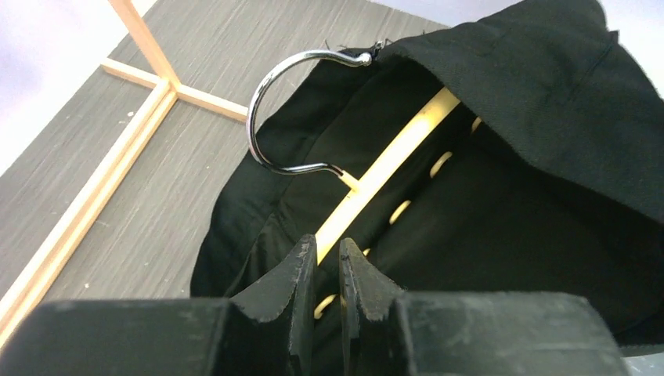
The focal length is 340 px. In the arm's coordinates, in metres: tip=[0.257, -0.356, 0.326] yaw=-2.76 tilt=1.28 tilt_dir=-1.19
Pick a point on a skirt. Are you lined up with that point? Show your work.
Skirt: at (532, 118)
Where the gripper would land if lowered straight down: (327, 300)
Error right in the image ≈ 0.090 m
Error up in the image ≈ 0.044 m
Image right, in the arm's axes = (cos(yaw), sin(yaw)) = (cos(-2.76), sin(-2.76)) = (-0.928, -0.372)
Image up, in the arm's axes = (-sin(yaw), cos(yaw)) = (0.372, -0.928)
Move = error right * image right + error up * image up = 0.090 * (-0.928, -0.372) + 0.044 * (0.372, -0.928) = (-0.067, -0.074) m
Target = tip + move = (0.257, -0.356) + (-0.067, -0.074) = (0.190, -0.430) m
Length of the move = sqrt((-0.067)^2 + (-0.074)^2) = 0.100 m
Lined up (within 0.02 m)? 0.100 >= 0.02, so no
